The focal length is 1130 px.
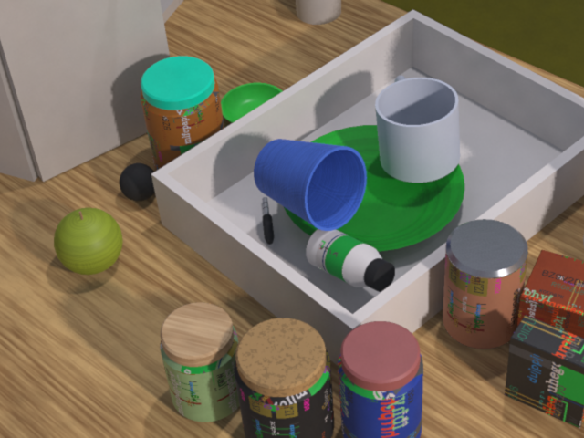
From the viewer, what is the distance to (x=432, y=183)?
123.9 centimetres

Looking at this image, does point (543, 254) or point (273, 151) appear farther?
point (273, 151)

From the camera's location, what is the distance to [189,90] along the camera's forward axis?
1203mm

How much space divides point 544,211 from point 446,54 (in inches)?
10.24

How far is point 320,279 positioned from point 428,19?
376 mm

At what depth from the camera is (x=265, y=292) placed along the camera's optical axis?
1.122 m

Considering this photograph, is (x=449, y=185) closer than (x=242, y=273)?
No

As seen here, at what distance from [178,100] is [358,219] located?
0.230 meters

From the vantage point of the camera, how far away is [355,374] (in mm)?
933

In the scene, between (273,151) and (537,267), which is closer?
(537,267)

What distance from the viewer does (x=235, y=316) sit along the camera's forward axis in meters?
1.138

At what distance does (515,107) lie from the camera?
4.261 feet

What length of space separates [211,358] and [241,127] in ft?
1.086

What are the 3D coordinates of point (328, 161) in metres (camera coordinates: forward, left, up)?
(1.163, -0.038, 0.059)

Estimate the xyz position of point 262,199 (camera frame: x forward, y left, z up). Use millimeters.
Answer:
(1242, 33, 22)

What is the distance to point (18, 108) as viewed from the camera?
1.230 meters

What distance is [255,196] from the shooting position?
1.256m
